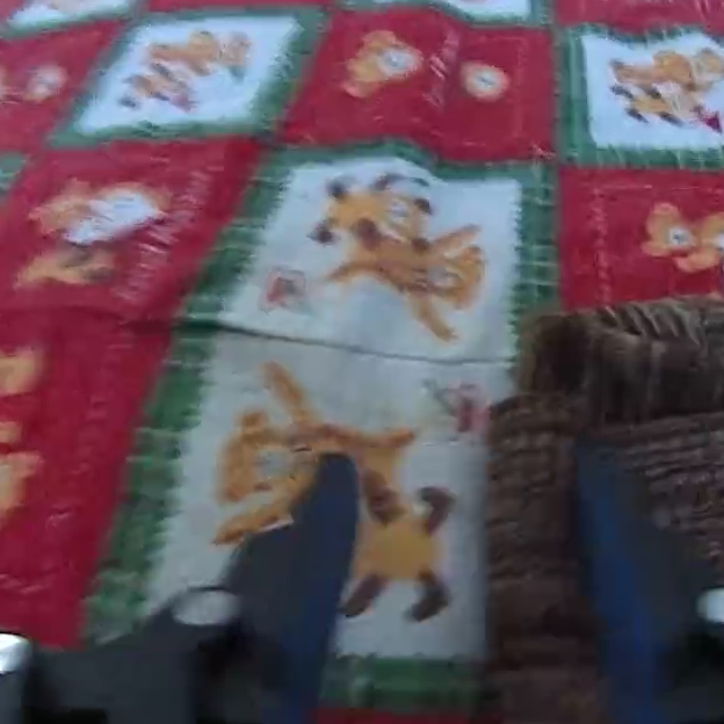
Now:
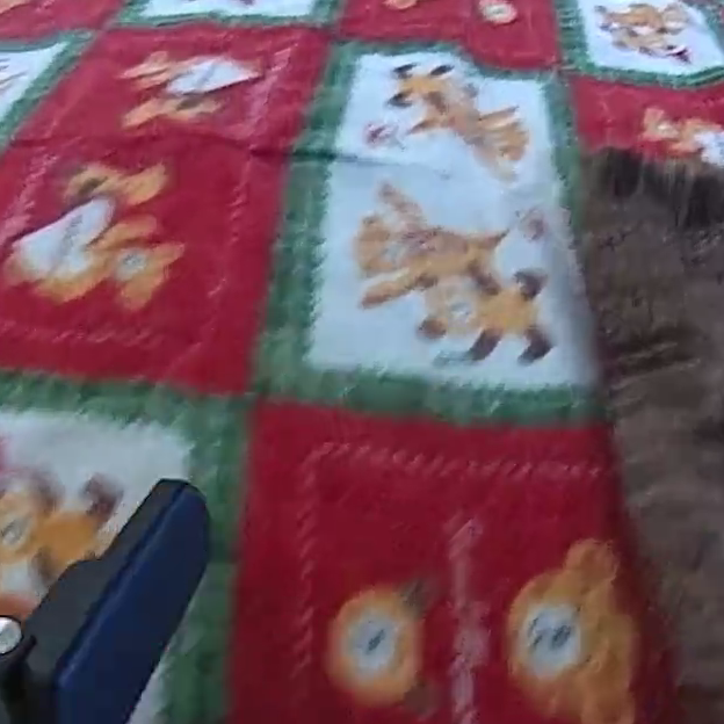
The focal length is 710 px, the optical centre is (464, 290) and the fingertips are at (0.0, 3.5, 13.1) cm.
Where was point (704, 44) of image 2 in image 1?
out of view
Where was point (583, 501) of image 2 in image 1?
out of view
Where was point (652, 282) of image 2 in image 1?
[547, 544]
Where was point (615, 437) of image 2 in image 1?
out of view
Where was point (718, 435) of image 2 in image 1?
out of view
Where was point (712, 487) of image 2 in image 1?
out of view
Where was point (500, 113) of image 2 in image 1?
[454, 236]
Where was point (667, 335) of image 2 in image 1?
[550, 627]
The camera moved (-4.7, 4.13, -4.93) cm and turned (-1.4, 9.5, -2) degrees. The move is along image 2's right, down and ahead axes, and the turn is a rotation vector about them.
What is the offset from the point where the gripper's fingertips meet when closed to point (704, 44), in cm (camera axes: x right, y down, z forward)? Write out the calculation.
Same point in image 1: out of view, so can't triangulate
Estimated depth: about 29.5 cm
Right of the camera: about 10.9 cm
Down from the camera: about -11.1 cm
From the fingertips = (right, down, depth) - fingertips = (10.9, -11.1, 29.5) - (0.0, 3.5, 13.1) = (10.9, -14.6, 16.4) cm
Between the fingers? no
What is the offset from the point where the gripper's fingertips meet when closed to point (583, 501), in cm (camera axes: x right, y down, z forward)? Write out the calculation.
Same point in image 1: out of view, so can't triangulate
Estimated depth: about 14.6 cm
Right of the camera: about 2.5 cm
Down from the camera: about 4.5 cm
From the fingertips = (right, down, depth) - fingertips = (2.5, 4.5, 14.6) - (0.0, 3.5, 13.1) = (2.5, 1.0, 1.5) cm
Between the fingers? maybe
